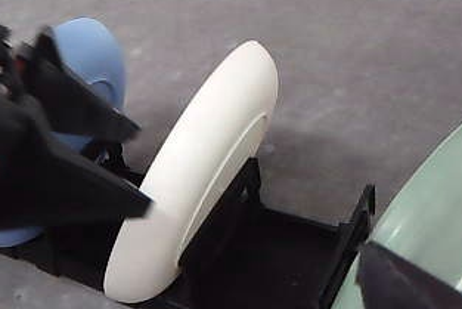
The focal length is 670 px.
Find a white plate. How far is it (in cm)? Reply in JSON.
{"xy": [220, 130], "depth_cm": 36.1}
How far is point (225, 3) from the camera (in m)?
0.83
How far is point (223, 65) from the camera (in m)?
0.39
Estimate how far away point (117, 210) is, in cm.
33.3
